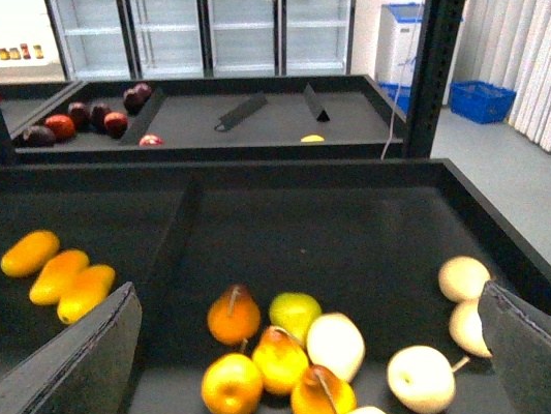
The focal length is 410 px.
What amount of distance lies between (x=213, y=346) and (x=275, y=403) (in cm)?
13.3

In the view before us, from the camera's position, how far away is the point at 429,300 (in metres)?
0.69

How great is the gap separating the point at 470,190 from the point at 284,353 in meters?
0.58

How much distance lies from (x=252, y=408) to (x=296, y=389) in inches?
2.29

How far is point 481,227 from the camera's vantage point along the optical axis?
829mm

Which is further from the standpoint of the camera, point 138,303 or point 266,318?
point 266,318

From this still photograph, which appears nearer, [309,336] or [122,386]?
[122,386]

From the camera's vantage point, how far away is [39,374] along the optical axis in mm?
69

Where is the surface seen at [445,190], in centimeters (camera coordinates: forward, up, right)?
(97.0, 3.8, 39.7)

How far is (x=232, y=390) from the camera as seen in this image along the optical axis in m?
0.48

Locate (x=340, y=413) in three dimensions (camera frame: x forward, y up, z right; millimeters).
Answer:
(458, -229, 72)

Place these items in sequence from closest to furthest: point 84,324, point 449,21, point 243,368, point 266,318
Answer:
point 84,324 → point 243,368 → point 266,318 → point 449,21

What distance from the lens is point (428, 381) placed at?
1.602 ft

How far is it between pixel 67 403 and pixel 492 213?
0.86 metres

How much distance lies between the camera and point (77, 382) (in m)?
0.07

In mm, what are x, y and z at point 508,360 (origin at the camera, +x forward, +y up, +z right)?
(90, -34, 51)

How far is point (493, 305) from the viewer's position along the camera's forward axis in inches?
3.76

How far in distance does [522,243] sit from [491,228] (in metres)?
0.09

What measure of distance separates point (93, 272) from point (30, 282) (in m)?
0.14

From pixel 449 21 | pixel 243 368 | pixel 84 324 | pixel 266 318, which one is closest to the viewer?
pixel 84 324

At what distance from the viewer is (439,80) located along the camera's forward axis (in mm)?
957

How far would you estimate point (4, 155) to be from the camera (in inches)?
41.09

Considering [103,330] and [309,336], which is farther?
[309,336]
